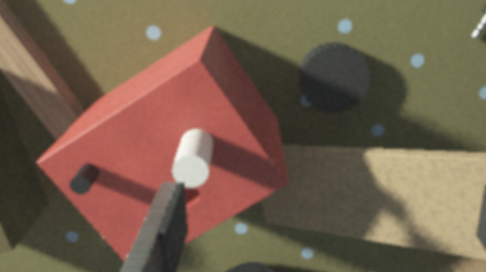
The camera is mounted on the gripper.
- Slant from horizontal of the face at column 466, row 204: 36°
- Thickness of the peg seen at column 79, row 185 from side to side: 0.008 m
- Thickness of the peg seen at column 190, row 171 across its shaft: 0.012 m
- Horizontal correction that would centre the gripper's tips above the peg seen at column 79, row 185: 0.093 m
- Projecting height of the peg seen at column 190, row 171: 0.024 m
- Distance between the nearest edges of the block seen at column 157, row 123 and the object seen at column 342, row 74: 0.021 m
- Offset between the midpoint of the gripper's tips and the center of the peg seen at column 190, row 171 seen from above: 0.051 m
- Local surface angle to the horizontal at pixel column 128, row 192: 0°
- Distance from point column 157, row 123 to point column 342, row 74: 0.107 m
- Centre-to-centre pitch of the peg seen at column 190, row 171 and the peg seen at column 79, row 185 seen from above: 0.046 m
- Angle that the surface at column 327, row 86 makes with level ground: 0°
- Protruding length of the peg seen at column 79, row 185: 0.011 m
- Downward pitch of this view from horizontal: 67°
